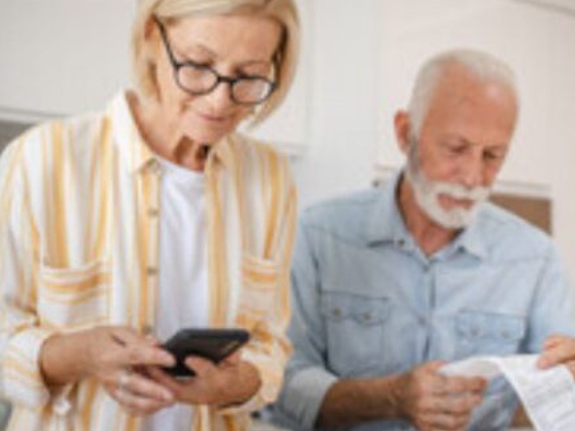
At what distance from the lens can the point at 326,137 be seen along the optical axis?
295cm

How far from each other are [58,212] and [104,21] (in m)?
1.25

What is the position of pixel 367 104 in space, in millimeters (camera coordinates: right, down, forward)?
(222, -308, 2943)

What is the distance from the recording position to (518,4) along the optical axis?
10.8 ft

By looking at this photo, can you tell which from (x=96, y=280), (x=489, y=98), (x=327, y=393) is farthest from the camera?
(x=489, y=98)

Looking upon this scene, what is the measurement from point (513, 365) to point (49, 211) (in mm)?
697

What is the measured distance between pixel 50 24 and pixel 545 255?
49.6 inches

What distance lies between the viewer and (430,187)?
79.3 inches

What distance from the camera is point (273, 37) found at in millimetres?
1468

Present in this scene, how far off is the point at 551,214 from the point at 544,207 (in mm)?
51

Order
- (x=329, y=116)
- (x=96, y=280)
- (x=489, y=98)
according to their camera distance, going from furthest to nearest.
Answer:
(x=329, y=116), (x=489, y=98), (x=96, y=280)

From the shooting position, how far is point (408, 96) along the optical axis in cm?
302

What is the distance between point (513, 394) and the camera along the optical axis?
1.92m

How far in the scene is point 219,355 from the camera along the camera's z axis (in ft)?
4.14

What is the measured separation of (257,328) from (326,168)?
57.0 inches

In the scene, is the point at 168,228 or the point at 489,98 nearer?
the point at 168,228

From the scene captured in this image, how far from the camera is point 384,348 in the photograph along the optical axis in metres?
1.92

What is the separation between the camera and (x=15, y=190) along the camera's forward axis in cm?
138

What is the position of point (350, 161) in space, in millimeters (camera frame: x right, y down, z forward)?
(174, -150, 2940)

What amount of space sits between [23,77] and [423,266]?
1.06 metres

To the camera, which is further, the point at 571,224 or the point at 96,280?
the point at 571,224

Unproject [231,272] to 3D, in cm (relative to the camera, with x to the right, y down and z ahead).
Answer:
(-8, 8, 151)

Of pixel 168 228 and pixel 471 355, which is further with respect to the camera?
pixel 471 355
